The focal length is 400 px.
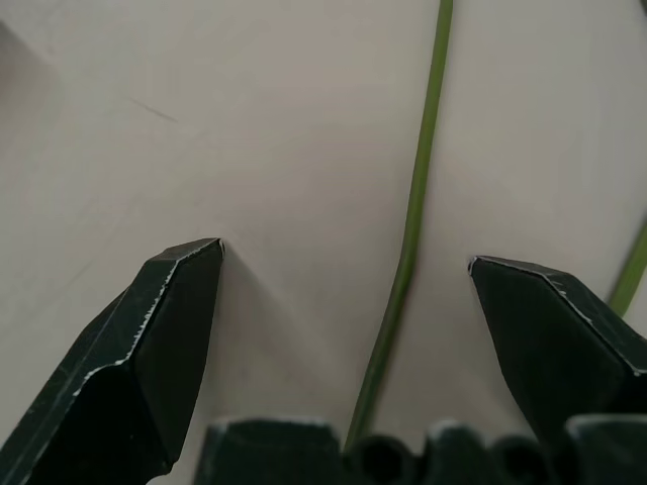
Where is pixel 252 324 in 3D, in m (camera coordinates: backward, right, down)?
(-0.097, -0.016, 0.021)

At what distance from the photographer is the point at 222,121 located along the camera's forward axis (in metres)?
0.116

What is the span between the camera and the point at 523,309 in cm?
7.8

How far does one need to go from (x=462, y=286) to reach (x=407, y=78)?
0.062 meters

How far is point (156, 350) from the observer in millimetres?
61

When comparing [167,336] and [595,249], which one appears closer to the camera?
[167,336]

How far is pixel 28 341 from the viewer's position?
0.314 ft

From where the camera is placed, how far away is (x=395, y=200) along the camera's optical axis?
10.6 cm

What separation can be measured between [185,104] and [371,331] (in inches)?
3.27

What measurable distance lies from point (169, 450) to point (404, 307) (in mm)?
58

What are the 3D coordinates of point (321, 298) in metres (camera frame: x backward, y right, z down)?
(-0.099, 0.001, 0.014)

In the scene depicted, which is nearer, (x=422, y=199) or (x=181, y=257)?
(x=181, y=257)

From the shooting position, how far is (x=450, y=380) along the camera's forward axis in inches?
3.60

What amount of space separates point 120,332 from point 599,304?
0.076m

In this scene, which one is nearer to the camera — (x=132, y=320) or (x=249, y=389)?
(x=132, y=320)

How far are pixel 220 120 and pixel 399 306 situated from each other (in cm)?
7.2

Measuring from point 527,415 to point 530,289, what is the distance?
0.024 meters

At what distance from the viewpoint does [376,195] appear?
4.18 inches

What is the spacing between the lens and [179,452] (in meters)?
0.068

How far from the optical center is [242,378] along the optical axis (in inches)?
3.65

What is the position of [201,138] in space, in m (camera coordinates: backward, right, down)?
(-0.114, -0.033, -0.029)
